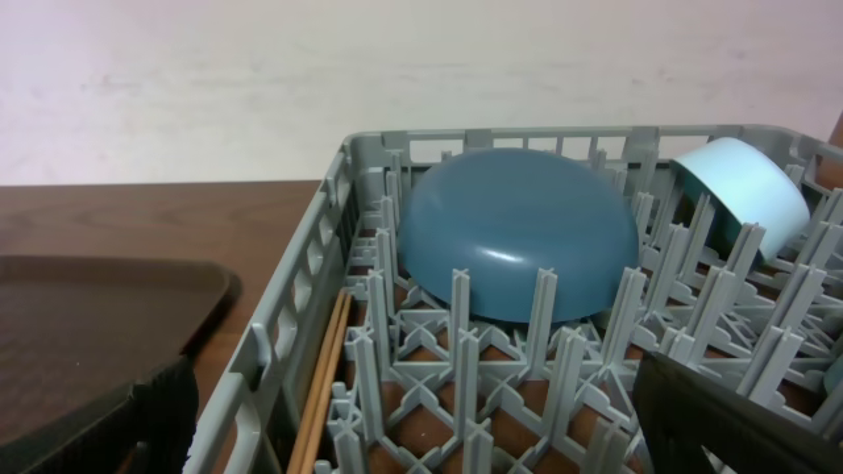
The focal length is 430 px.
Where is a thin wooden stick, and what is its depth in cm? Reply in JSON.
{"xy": [306, 425], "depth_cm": 24.7}
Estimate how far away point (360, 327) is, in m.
0.345
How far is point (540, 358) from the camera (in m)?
0.289
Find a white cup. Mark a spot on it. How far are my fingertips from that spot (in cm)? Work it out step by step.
Where the fingertips would meet: at (416, 392), depth: about 9.5 cm
White cup: at (744, 179), depth: about 32.9 cm
Ahead = object depth - fingertip depth = 32.9 - 9.5 = 23.4 cm
Right of the fingertips: about 25.5 cm
Down from the fingertips: about -7.8 cm
Straight-line distance = sqrt(ahead^2 + right^2 + down^2) = sqrt(23.4^2 + 25.5^2 + (-7.8)^2) = 35.5 cm
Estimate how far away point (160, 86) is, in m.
0.556
